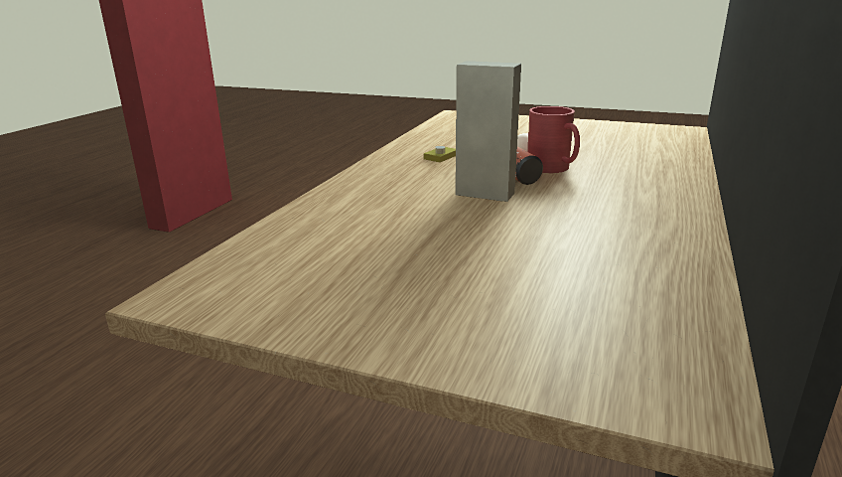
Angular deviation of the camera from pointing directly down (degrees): 66
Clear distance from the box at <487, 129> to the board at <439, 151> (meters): 0.159
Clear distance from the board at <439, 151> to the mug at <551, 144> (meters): 0.151
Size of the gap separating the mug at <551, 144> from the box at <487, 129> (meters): 0.133
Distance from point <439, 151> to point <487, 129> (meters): 0.263
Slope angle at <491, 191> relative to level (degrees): 90
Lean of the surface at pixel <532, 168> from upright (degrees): 0
